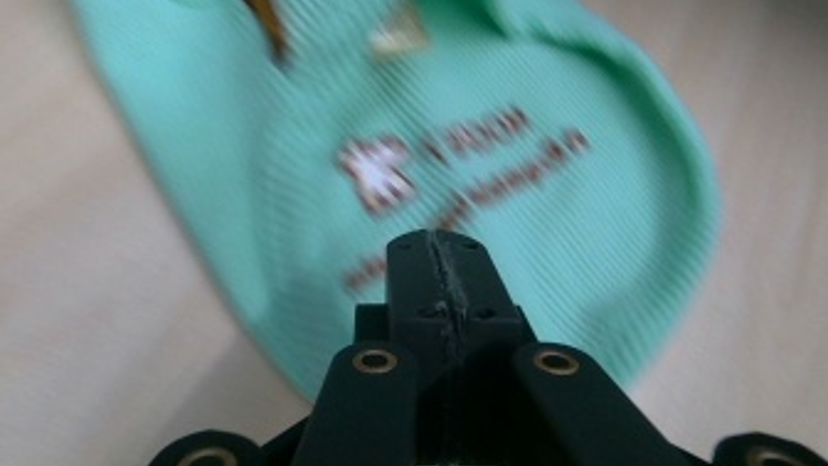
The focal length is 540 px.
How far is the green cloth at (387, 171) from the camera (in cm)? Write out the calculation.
True size ≈ 17.2 cm
Endpoints: (154, 171), (710, 171)
Apparent size = 710 - 154 = 556 px
Distance from the camera = focal length × true size / apparent size = 540 × 17.2 / 556 = 16.7 cm
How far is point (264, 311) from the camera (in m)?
0.136
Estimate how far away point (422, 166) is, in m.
0.161
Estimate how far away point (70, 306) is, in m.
0.129
